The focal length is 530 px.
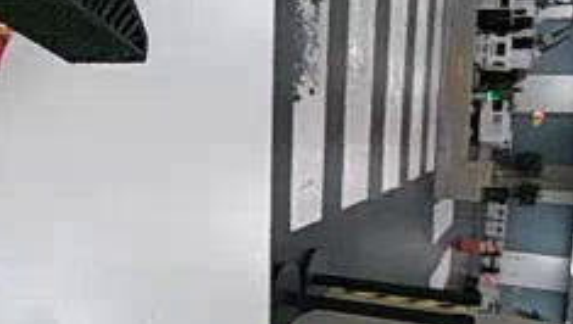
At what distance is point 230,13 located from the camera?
529 millimetres

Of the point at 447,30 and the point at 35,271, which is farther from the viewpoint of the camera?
the point at 447,30

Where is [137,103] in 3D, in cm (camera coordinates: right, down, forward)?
(-11.0, -4.3, 41.5)

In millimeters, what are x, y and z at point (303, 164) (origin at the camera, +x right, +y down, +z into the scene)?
(90, 15, 2631)

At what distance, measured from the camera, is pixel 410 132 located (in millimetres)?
4818

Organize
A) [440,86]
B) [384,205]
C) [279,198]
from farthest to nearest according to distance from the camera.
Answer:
[440,86]
[384,205]
[279,198]

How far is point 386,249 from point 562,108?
10.365m

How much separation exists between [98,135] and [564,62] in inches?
559.35

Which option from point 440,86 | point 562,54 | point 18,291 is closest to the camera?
point 18,291

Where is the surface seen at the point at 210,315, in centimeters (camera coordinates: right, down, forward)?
(-7.3, 15.0, 51.8)

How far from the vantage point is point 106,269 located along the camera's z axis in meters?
0.390

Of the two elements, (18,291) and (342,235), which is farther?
(342,235)

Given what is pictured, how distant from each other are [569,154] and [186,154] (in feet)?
45.897

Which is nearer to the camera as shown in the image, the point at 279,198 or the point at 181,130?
the point at 181,130

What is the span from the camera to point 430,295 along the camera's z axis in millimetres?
2504

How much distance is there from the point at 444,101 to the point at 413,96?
1948mm

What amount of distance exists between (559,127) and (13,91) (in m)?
14.129

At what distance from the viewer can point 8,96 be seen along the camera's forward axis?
1.049 feet

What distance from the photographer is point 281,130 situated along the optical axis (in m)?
2.376

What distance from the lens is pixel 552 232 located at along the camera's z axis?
12710 mm

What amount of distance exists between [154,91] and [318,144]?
7.727ft

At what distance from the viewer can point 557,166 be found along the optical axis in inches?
497.28

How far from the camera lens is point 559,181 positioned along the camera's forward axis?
12571 mm
